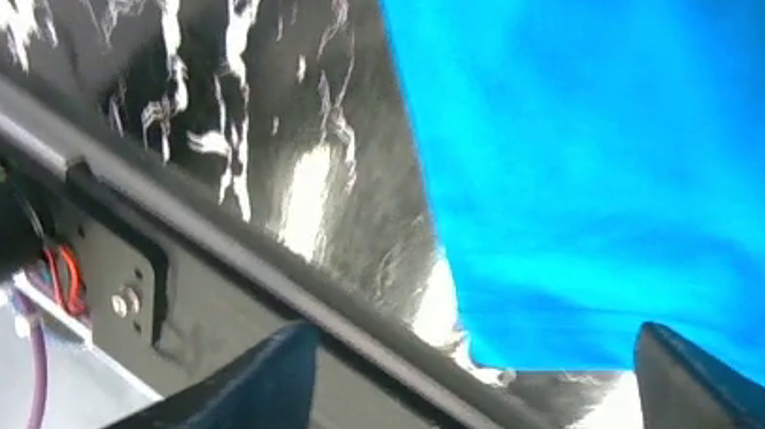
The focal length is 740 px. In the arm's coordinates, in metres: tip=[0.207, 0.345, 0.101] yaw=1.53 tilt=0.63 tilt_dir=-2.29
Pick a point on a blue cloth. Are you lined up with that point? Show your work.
Blue cloth: pixel (735, 38)
Where the gripper would land if it went straight down: (624, 183)
Gap right in the picture: about 0.025 m
Gap up in the picture: about 0.045 m
Picture right, in the arm's axes = (cos(yaw), sin(yaw)) = (cos(1.53), sin(1.53)) = (0.041, 0.999)
Picture up, in the arm's axes = (-sin(yaw), cos(yaw)) = (-0.999, 0.041)
Move = gap right * picture right + gap up * picture up = 0.025 * (0.041, 0.999) + 0.045 * (-0.999, 0.041) = (-0.044, 0.027) m
New position = tip + move = (0.207, 0.345) + (-0.044, 0.027) = (0.163, 0.372) m
Length of the move = sqrt((-0.044)^2 + 0.027^2) = 0.052 m
Lined up (within 0.02 m)? 0.052 >= 0.02, so no
